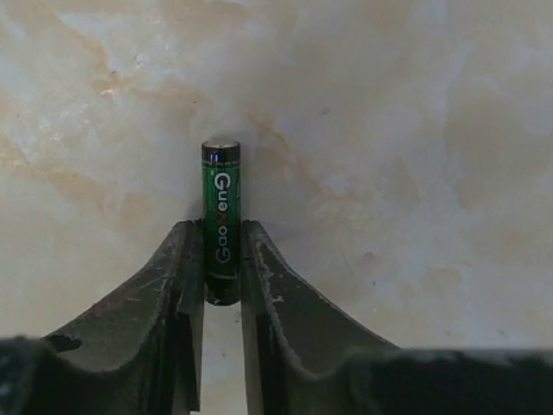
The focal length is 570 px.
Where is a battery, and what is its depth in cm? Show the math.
Position in the image: (220, 151)
Edge pixels: (220, 138), (222, 304)
Span in the image = sqrt((222 - 220)**2 + (304 - 138)**2) = 166 px
Real span ~ 4.3 cm
Distance = focal length * real span / span in the image = 570 * 4.3 / 166 = 14.8 cm
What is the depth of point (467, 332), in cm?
15.9
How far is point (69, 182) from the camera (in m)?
0.15
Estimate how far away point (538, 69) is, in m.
0.14
